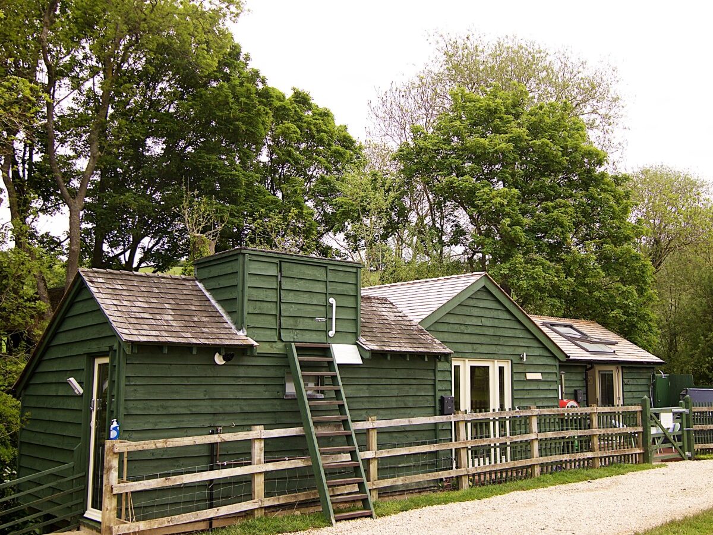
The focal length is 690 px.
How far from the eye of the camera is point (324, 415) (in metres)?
10.9

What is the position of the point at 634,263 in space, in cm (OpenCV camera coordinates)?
(1063, -17, 2613)

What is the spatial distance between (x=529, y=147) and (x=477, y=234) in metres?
4.05

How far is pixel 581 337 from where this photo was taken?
2013 centimetres

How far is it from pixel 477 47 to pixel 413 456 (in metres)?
24.2

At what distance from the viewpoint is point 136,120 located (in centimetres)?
2633

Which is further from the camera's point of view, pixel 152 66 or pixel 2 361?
pixel 152 66

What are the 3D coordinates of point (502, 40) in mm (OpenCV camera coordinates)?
(6752, -10447, 31632)

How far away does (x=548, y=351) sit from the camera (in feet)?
52.6

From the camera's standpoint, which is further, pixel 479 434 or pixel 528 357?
pixel 528 357

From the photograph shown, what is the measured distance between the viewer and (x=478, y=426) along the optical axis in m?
12.6

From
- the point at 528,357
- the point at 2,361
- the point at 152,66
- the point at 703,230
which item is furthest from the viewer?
the point at 703,230

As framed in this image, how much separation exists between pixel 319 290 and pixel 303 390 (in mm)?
1850

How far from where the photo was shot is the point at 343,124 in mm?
34869

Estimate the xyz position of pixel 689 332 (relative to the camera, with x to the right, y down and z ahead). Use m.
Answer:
(12.52, 2.45, 25.64)

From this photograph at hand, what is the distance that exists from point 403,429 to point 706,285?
58.4 ft

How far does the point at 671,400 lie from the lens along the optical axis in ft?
71.8

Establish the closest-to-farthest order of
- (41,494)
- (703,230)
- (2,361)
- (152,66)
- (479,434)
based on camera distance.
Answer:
(41,494), (479,434), (2,361), (152,66), (703,230)

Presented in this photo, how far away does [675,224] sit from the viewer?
32807 mm

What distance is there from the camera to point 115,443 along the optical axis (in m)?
7.89

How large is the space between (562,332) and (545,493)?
9.71m

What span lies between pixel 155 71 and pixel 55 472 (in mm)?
20442
